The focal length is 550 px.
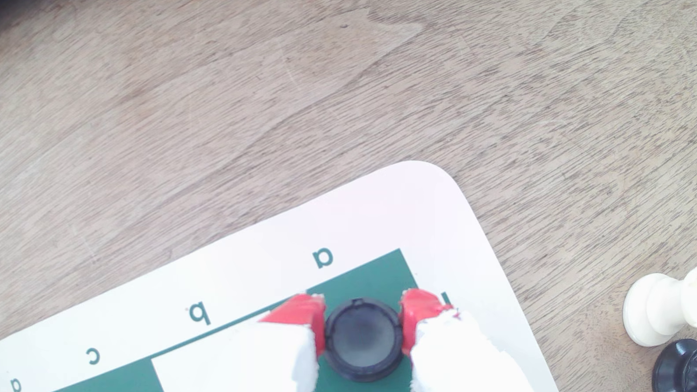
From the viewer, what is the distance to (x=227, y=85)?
16.0cm

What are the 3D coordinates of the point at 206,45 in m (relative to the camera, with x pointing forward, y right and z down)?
(0.166, -0.046, -0.049)

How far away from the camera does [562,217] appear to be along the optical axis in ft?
0.468

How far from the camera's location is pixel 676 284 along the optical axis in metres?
0.112

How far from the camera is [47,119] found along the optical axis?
16.2 centimetres

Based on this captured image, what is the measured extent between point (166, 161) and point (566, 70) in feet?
0.417

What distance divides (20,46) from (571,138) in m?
0.208

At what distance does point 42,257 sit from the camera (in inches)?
5.79

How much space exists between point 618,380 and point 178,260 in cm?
12.9

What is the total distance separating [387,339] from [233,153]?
0.226 ft

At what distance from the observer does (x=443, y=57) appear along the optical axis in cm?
15.9

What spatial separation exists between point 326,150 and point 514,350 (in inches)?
2.97

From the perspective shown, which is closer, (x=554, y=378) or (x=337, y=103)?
(x=554, y=378)

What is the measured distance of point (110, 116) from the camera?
16.0 centimetres

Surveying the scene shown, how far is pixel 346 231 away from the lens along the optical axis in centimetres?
14.3

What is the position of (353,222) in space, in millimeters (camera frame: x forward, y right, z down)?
(144, 1, 7)

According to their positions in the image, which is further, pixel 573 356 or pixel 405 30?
pixel 405 30

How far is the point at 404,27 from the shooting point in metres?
0.163

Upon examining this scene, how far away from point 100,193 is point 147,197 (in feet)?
0.058

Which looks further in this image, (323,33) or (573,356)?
(323,33)

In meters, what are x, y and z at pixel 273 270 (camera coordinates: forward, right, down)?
(0.142, -0.020, 0.020)
